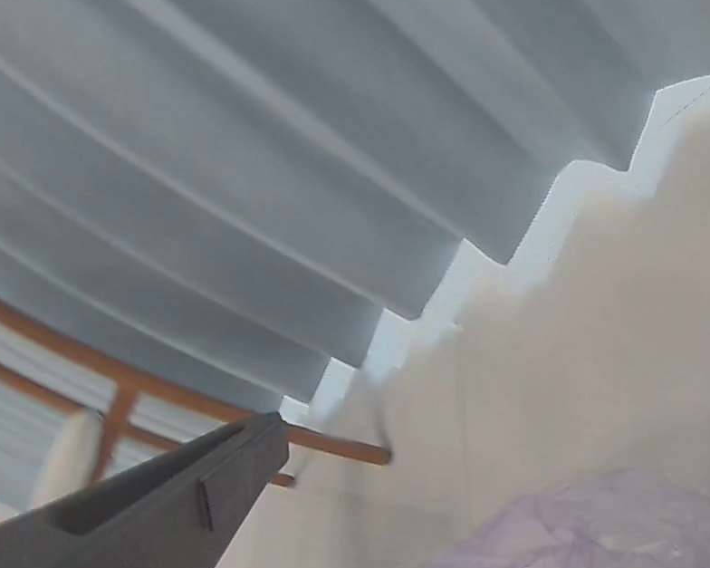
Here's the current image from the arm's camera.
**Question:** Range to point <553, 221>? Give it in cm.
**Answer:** That's 60.1 centimetres.

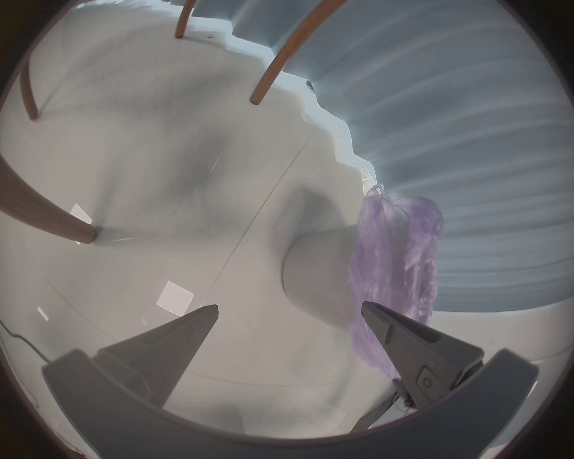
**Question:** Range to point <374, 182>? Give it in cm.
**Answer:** That's 60.4 centimetres.

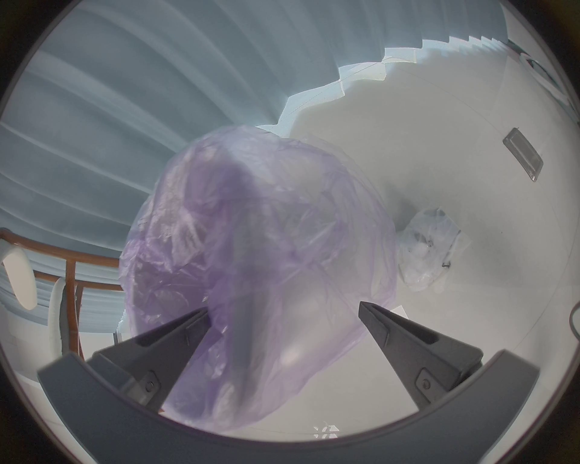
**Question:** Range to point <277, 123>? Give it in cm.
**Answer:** That's 40.5 centimetres.

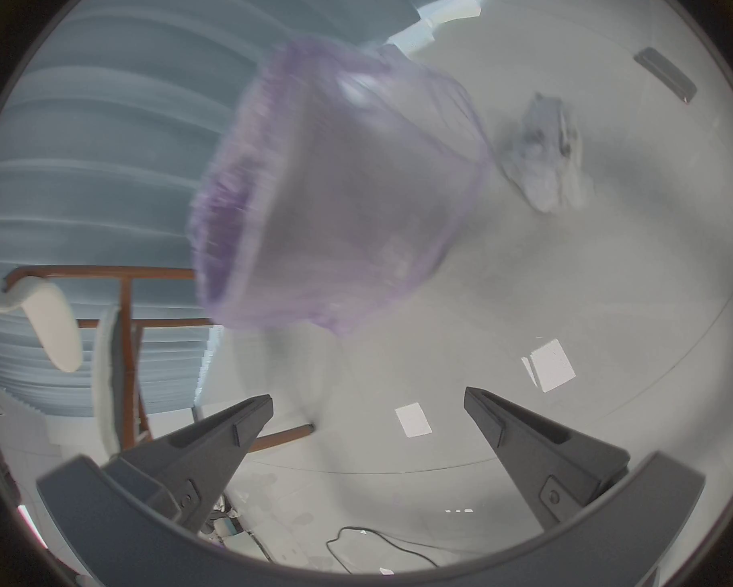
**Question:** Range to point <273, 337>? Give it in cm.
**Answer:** That's 55.1 centimetres.

